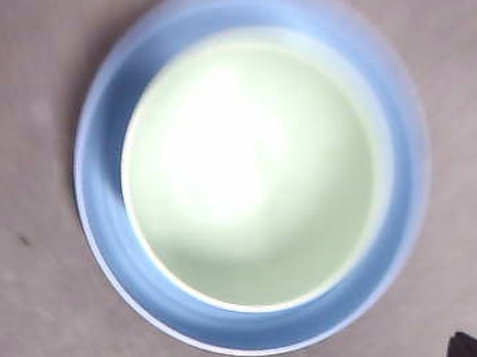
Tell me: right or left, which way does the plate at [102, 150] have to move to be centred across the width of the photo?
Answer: right
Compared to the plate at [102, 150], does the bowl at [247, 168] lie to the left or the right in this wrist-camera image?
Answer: right
